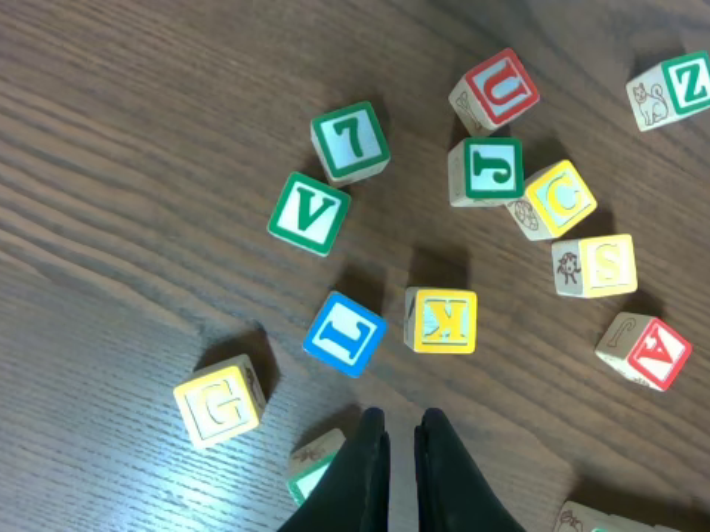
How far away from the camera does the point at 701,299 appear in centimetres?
26.8

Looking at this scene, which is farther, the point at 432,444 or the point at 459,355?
the point at 459,355

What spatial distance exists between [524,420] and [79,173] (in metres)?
0.263

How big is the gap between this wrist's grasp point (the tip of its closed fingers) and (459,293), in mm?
140

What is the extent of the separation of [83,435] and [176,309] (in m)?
0.075

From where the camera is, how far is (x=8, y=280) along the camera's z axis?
0.242 m

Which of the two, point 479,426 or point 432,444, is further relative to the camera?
point 479,426

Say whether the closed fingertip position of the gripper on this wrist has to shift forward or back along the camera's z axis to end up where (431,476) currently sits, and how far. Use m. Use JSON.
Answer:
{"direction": "back", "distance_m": 0.025}

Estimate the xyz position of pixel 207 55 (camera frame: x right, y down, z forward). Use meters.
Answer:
(-0.074, -0.107, 0.249)

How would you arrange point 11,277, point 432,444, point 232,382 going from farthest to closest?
point 11,277 > point 232,382 > point 432,444

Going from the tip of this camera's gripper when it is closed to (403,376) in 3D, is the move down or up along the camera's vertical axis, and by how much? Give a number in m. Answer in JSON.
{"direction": "down", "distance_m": 0.025}

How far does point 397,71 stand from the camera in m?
0.256

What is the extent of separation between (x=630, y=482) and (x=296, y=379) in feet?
0.664

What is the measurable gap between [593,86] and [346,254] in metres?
0.172

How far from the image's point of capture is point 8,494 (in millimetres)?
242

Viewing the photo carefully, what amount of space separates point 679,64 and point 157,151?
0.273 metres

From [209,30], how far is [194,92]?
1.29 inches

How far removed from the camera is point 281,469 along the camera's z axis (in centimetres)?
25.1

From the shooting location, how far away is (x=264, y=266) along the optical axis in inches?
9.87

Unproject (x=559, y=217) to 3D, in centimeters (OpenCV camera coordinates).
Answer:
(10.2, -2.4, 23.1)

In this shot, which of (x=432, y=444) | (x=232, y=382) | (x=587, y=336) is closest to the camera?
(x=432, y=444)

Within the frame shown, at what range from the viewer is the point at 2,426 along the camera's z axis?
242 millimetres

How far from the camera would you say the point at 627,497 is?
0.867ft

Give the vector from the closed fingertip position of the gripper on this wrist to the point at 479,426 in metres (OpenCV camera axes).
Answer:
(0.061, 0.054, 0.163)

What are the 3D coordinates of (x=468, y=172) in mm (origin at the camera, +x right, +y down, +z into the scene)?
(55, -45, 228)

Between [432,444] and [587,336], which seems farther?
[587,336]

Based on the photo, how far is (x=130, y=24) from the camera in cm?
24.7
